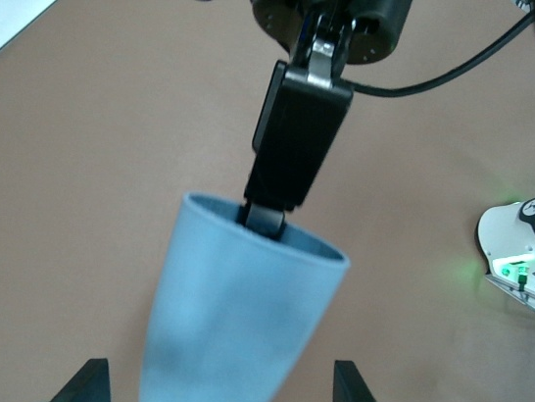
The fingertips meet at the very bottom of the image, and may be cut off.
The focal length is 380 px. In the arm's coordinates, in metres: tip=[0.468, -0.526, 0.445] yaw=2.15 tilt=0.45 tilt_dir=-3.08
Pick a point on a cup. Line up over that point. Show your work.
Cup: at (233, 344)
Going straight down, the gripper lands at: (196, 374)
Error right in the picture ≈ 0.022 m
Error up in the picture ≈ 0.019 m
Picture right, in the arm's axes = (cos(yaw), sin(yaw)) = (cos(2.15), sin(2.15)) = (-0.547, 0.837)
Picture up, in the arm's axes = (-sin(yaw), cos(yaw)) = (-0.837, -0.547)
Move = error right × picture right + error up × picture up = 0.022 × (-0.547, 0.837) + 0.019 × (-0.837, -0.547) = (-0.028, 0.008) m
Target = tip + move = (0.468, -0.526) + (-0.028, 0.008) = (0.440, -0.518) m
Distance to move = √((-0.028)² + 0.008²) = 0.029 m
Lined up before the move (within 0.02 m)? 0.029 ≥ 0.02, so no
